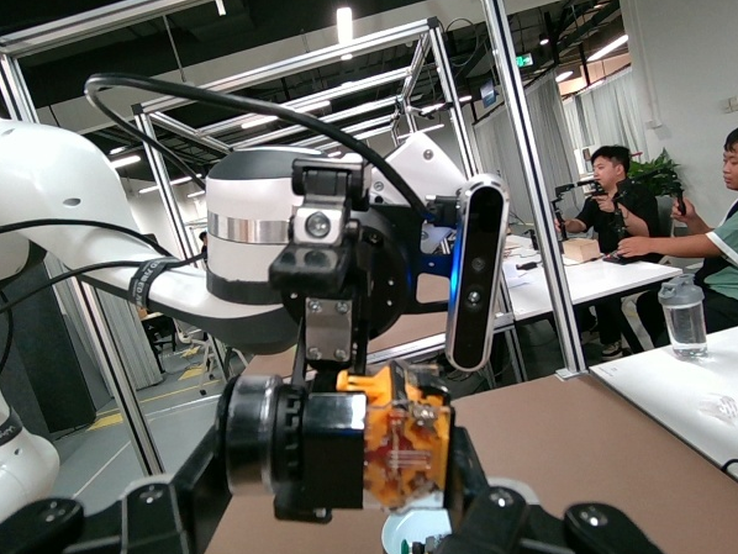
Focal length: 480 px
(1) How far away from the viewer does the surface at 5,508 sit? [centimeters] Tell me briefly.
Solution: Somewhere near 54 cm.
(2) Is the surface at 79,173 nearer to the point the photo was taken from than the surface at 201,99? (Y/N)
Solution: N.
(3) What margin of depth does the surface at 406,523 have over the surface at 485,198? [centimeters] Tell me briefly.
Solution: Something like 62 cm.
(4) Depth estimate for the surface at 491,491, please. [centimeters] Tell me briefly.
Solution: Estimated at 11 cm.
(5) Find out if the surface at 567,357 is farther than 200 cm from the camera
(Y/N)
Solution: N.
(6) For the log: distance between the surface at 79,173 and the surface at 491,491? [centimeters] Tell me briefly.
Solution: 45 cm or so.
(7) How long would a straight line from the surface at 201,99 to the surface at 567,357 be? [centimeters] Tell me briefly.
Solution: Close to 123 cm.
